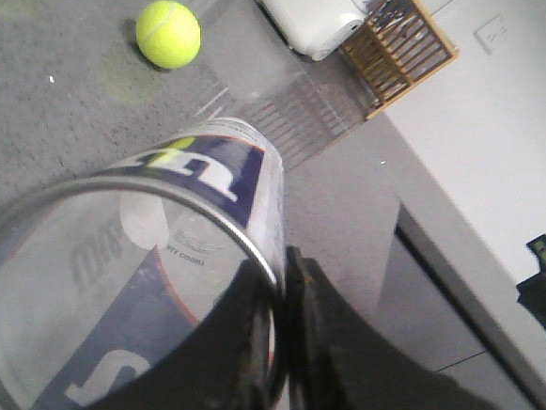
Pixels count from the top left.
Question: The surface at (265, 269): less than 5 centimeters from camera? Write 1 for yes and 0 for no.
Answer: 0

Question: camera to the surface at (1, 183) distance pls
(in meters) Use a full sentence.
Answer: The surface at (1, 183) lies at roughly 0.280 meters from the camera.

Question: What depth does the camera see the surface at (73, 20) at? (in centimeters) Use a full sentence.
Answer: Measured from the camera, the surface at (73, 20) is 41.5 centimeters away.

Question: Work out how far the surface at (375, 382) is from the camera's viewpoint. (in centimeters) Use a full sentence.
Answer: From the lens, the surface at (375, 382) is about 6.7 centimeters away.

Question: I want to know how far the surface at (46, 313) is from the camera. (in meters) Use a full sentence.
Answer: The range from the camera to the surface at (46, 313) is 0.143 meters.

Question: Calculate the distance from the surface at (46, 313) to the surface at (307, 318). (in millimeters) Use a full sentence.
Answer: The surface at (46, 313) and the surface at (307, 318) are 93 millimeters apart.

